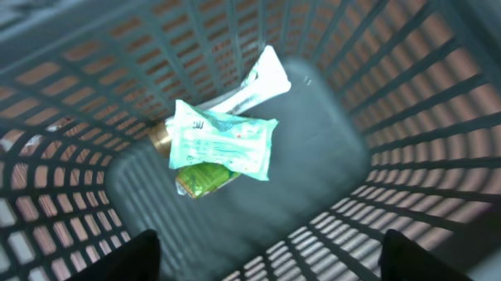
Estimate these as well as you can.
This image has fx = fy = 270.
axial distance tip to the basket at (x=400, y=139):
23.4 cm
viewer distance to the teal packet at (x=218, y=137):
33.3 cm
fingertip-to-green packet at (x=203, y=177) distance:
26.4 cm
